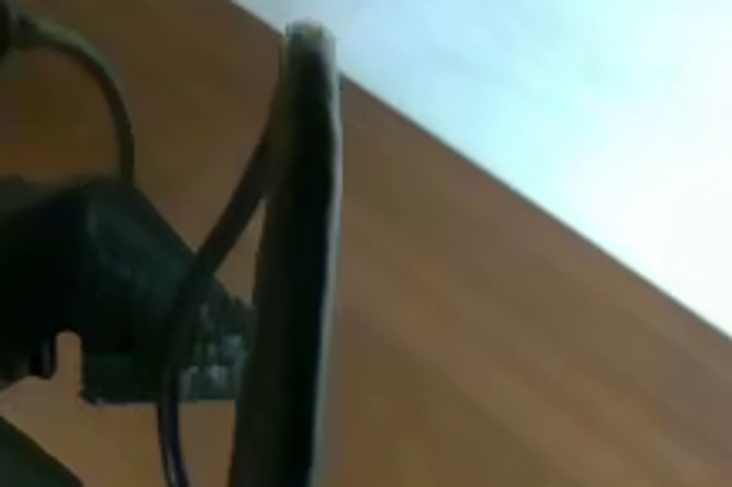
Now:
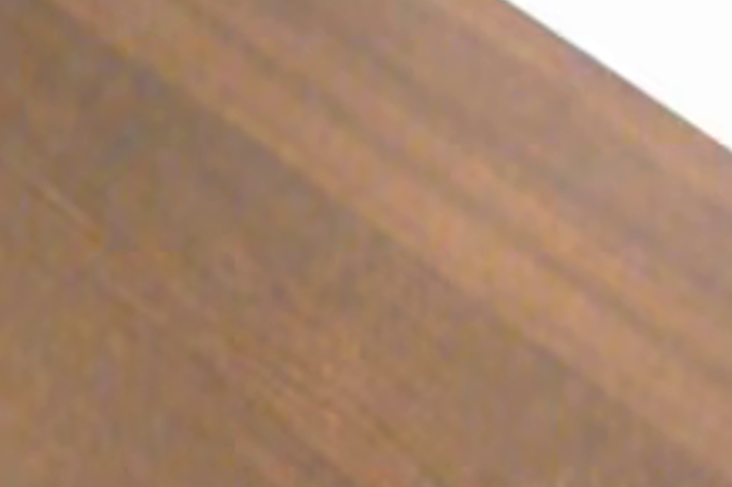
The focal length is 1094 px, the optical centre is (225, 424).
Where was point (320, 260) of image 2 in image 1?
[490, 470]
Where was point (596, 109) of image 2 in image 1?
[726, 374]
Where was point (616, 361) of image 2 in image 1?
out of view
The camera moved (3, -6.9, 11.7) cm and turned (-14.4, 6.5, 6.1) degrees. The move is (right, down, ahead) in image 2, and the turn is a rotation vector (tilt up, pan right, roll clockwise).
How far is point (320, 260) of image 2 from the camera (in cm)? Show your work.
In image 1: (490, 470)
Lens distortion: small
Without the rotation = (490, 470) rotated by (14.4, -6.5, -6.1) degrees = (355, 172)
Parallax in y = 172 − 260 = -88 px
Pixels from centre = 172 − 424 = -252 px
Depth = (focal length × move down − pixels from centre × move ahead) ÷ parallax = (1094 × (-6.9) − (-252) × 11.7) ÷ (-88) = (-7548.6 − (-2948.4)) ÷ (-88) = -4600.2 ÷ (-88) = 52.3 cm
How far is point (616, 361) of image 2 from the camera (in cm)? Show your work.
In image 1: out of view, so can't triangulate
Depth ≈ 52.1 cm
